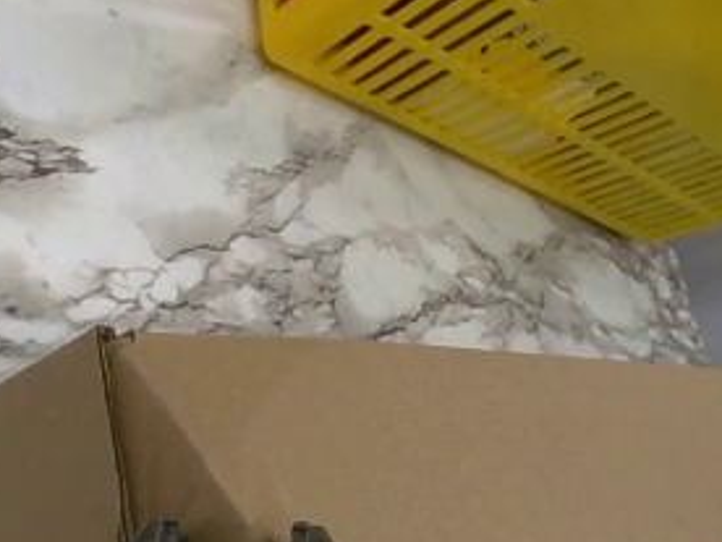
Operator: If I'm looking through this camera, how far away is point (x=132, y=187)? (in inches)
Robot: about 16.7 in
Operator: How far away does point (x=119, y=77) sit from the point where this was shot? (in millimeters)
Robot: about 444 mm
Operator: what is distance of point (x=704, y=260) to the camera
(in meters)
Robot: about 0.867 m
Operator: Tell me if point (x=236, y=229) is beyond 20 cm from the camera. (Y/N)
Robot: Y
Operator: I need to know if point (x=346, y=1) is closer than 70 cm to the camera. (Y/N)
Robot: Y
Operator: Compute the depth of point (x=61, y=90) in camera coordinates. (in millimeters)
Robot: about 416 mm
